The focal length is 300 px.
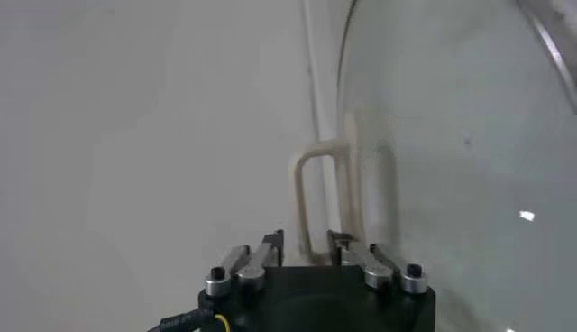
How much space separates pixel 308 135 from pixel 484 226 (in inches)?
16.67

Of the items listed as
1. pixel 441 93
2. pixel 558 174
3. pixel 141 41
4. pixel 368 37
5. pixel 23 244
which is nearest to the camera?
pixel 558 174

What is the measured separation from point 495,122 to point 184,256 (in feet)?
1.84

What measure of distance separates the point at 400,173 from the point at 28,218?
0.63m

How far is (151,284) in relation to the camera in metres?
0.57

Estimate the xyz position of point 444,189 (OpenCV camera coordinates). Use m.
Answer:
(0.078, 0.011, 0.151)

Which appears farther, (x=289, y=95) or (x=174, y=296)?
(x=174, y=296)

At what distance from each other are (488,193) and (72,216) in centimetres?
62.8

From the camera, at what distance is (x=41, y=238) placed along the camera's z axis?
528mm

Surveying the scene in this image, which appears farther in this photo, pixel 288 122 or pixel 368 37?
pixel 288 122

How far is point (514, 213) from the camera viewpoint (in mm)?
107

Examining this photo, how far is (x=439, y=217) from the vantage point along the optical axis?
0.520 feet

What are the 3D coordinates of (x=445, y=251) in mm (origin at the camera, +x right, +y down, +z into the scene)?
(83, 44, 158)

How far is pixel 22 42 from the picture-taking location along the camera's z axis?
467 millimetres

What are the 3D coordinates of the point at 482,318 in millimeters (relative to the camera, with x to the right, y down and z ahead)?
(88, 69, 135)

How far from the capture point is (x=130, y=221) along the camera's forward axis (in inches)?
21.21

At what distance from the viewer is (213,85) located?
50.6cm

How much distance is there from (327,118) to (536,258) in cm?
36.1

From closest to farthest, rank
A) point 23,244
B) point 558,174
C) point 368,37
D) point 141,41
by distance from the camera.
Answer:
point 558,174
point 368,37
point 141,41
point 23,244

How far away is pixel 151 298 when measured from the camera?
0.57 metres

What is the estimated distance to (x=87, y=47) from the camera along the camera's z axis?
1.564 ft

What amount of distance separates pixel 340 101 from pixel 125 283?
0.53 metres

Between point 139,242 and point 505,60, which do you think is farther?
point 139,242
